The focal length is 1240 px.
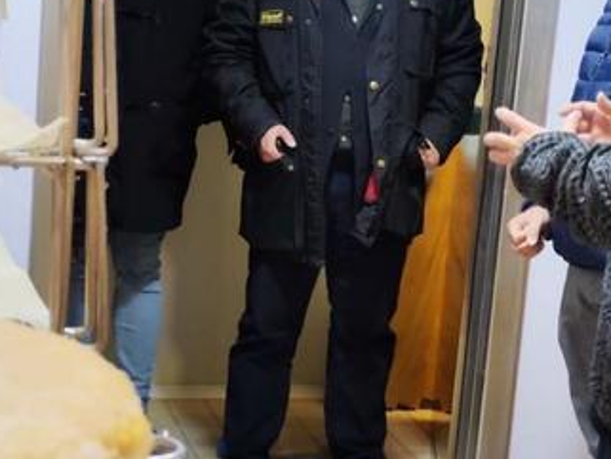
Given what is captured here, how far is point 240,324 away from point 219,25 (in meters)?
0.74

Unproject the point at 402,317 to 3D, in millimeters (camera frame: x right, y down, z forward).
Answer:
(298, 268, 3811)

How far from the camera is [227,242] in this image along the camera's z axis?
12.5ft

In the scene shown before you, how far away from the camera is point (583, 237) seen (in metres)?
1.61

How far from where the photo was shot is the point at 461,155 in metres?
3.65

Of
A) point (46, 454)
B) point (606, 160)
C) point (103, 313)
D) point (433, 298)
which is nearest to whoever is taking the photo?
point (46, 454)

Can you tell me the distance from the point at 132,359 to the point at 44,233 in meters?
0.47

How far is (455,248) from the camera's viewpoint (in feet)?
12.2

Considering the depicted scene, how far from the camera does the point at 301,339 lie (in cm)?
395

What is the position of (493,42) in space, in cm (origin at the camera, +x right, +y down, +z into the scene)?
(42, -42, 280)

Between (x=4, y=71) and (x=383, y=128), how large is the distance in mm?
854

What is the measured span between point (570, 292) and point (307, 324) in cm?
157

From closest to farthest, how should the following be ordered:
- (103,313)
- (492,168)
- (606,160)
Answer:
(103,313)
(606,160)
(492,168)

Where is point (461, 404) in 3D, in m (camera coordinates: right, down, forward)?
(0.36, 0.41, 2.89)

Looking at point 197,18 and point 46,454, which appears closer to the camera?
point 46,454

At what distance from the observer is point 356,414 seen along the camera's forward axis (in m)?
3.17

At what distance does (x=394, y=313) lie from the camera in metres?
3.47

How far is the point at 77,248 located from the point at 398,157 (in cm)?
79

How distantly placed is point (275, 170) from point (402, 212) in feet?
1.06

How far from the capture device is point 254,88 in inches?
113

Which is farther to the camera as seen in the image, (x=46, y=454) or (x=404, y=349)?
(x=404, y=349)

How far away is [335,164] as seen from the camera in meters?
2.89

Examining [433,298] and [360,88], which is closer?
[360,88]
